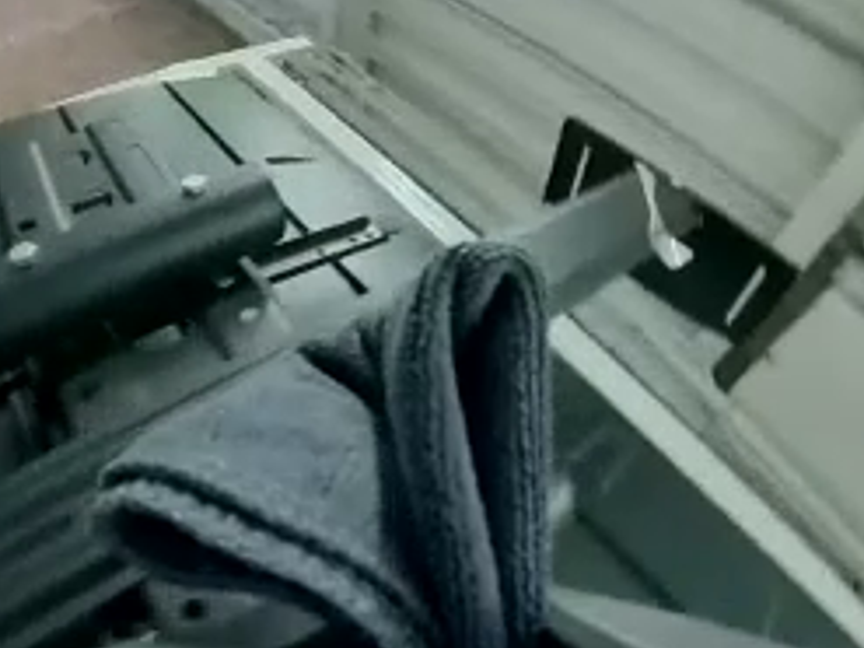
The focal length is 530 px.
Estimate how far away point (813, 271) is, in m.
1.170
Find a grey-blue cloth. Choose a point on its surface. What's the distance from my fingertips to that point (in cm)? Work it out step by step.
Where the fingertips would meet: pixel (426, 583), depth ≈ 10.7 cm
Grey-blue cloth: pixel (365, 481), depth ≈ 9.1 cm
Forward = object depth − fingertip depth = 9.1 − 10.7 = -1.6 cm
Right of the fingertips ≈ -1.0 cm
Down from the fingertips ≈ -2.7 cm
Total distance = √(forward² + right² + down²) = √((-1.6)² + (-1.0)² + (-2.7)²) = 3.3 cm
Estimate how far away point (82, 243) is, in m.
0.222
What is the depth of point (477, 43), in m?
1.908
